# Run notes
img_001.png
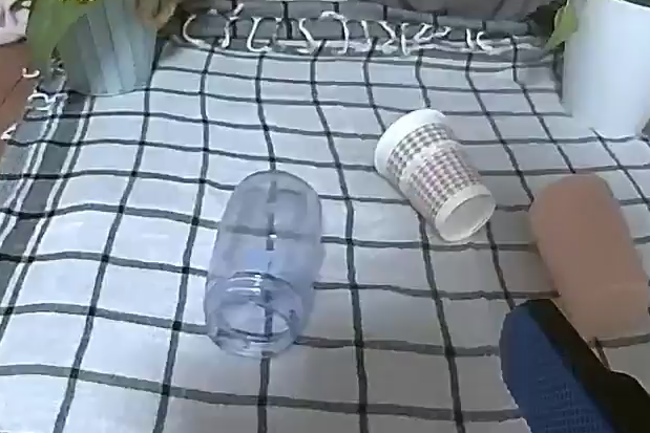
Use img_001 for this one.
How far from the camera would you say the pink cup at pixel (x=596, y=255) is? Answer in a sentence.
The distance from the camera to the pink cup at pixel (x=596, y=255) is 0.389 meters.
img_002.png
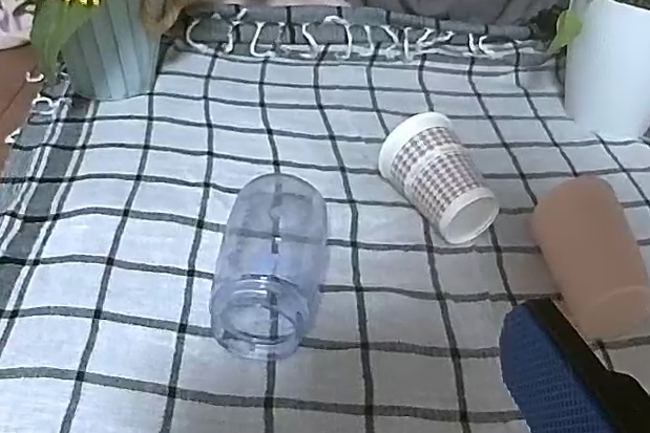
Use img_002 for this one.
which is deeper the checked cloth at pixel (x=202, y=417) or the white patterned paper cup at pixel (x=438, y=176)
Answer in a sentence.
Of the checked cloth at pixel (x=202, y=417) and the white patterned paper cup at pixel (x=438, y=176), the one sitting further away is the white patterned paper cup.
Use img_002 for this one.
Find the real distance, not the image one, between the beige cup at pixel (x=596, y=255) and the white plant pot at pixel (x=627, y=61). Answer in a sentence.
The Euclidean distance from the beige cup at pixel (x=596, y=255) to the white plant pot at pixel (x=627, y=61) measures 0.277 meters.
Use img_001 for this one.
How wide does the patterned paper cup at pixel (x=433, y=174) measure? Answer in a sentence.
Side to side, the width of the patterned paper cup at pixel (x=433, y=174) is about 0.059 meters.
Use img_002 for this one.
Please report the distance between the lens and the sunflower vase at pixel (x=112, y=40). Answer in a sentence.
The sunflower vase at pixel (x=112, y=40) appears at a camera distance of 0.649 meters.
